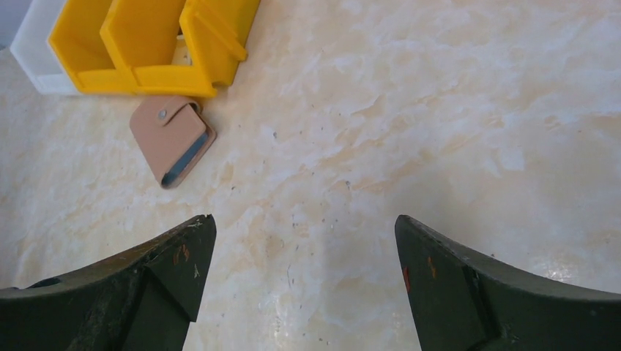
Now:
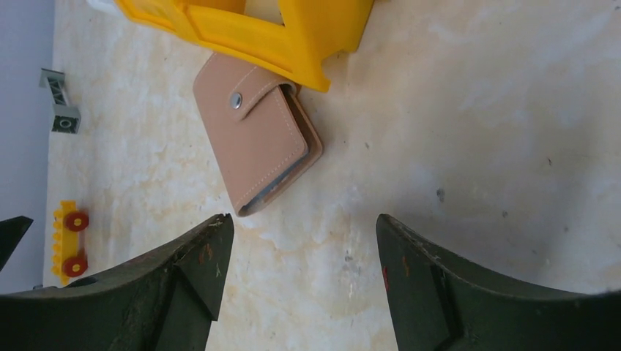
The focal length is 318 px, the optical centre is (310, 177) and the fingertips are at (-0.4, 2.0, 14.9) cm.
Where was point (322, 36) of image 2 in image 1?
[211, 70]
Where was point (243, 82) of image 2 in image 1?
[167, 104]
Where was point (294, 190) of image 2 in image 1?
[200, 164]
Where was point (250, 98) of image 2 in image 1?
[171, 110]
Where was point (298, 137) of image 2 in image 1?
[201, 123]
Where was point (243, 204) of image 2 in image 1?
[165, 172]
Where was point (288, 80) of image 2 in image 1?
[194, 100]
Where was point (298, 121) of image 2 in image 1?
[201, 121]
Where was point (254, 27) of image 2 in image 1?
[175, 69]
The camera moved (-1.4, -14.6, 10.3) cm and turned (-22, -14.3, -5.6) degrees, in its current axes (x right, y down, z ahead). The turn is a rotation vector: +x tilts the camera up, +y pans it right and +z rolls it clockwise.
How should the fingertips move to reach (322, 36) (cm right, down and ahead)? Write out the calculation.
In image 1: (211, 70)
Lens distortion: small
With the camera's turn undone = (211, 70) rotated by (22, 14.3, 5.6) degrees = (300, -94)
Disparity in y = -94 - 36 = -130 px
Pixels from centre = -94 - 177 = -271 px
Depth = (focal length * move down - pixels from centre * move ahead) / disparity = (318 * (-14.6) - (-271) * 10.3) / (-130) = (-4642.8 - (-2791.3)) / (-130) = -1851.5 / (-130) = 14.2 cm
Right of the camera = (x - centre x) * depth / focal length = (322 - 310) * 14.2 / 318 = 0.5 cm
Down from the camera = (y - centre y) * depth / focal length = (36 - 177) * 14.2 / 318 = -6.3 cm
From the fingertips = (right, down, depth) - fingertips = (0.5, -6.3, 14.2) - (-0.4, 2.0, 14.9) = (0.9, -8.3, -0.7) cm
Between the fingers? no
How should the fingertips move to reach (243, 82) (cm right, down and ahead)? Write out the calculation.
In image 1: (167, 104)
Lens distortion: small
With the camera's turn undone = (167, 104) rotated by (22, 14.3, 5.6) degrees = (253, -45)
Disparity in y = -45 - 82 = -127 px
Pixels from centre = -45 - 177 = -222 px
Depth = (focal length * move down - pixels from centre * move ahead) / disparity = (318 * (-14.6) - (-222) * 10.3) / (-127) = (-4642.8 - (-2286.6)) / (-127) = -2356.2 / (-127) = 18.6 cm
Right of the camera = (x - centre x) * depth / focal length = (243 - 310) * 18.6 / 318 = -3.9 cm
Down from the camera = (y - centre y) * depth / focal length = (82 - 177) * 18.6 / 318 = -5.6 cm
From the fingertips = (right, down, depth) - fingertips = (-3.9, -5.6, 18.6) - (-0.4, 2.0, 14.9) = (-3.5, -7.6, 3.7) cm
Between the fingers? no
